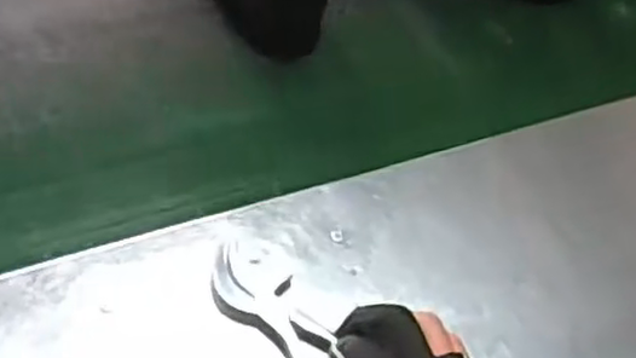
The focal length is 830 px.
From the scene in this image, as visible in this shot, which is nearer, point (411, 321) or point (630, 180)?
point (411, 321)

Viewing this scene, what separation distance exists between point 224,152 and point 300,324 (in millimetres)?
174

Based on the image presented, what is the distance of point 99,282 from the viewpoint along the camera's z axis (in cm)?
51.8

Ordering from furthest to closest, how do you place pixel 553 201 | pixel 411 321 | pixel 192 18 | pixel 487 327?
pixel 192 18, pixel 553 201, pixel 487 327, pixel 411 321

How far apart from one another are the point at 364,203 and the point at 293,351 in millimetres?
125

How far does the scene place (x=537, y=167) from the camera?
24.56 inches

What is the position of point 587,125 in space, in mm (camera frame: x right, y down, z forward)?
(206, -42, 660)

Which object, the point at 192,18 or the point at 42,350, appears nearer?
the point at 42,350

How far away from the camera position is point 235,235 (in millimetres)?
546

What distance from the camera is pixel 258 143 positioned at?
2.089 ft

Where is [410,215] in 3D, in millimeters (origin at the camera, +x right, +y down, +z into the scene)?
(63, 25, 583)

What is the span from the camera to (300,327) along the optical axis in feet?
1.655

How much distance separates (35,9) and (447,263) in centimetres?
39.9

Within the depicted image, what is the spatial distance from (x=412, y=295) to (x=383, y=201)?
0.232 feet

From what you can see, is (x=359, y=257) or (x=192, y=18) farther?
(x=192, y=18)

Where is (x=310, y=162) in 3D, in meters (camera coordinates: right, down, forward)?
(-0.007, -0.013, 0.637)

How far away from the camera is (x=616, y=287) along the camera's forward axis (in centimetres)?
57.6

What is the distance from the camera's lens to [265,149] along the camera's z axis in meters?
0.636

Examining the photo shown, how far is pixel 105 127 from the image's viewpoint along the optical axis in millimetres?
634

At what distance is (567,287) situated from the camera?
0.569 meters

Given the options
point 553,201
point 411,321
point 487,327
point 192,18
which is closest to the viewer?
point 411,321

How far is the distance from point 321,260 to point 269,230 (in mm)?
39

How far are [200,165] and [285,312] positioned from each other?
160 mm
